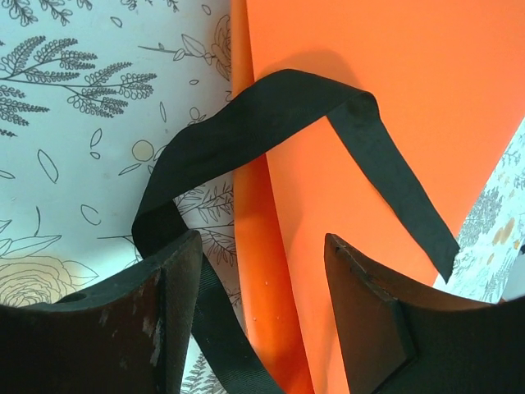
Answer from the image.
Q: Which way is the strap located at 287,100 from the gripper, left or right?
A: right
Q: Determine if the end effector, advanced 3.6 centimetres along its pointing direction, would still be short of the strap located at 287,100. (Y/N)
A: Y
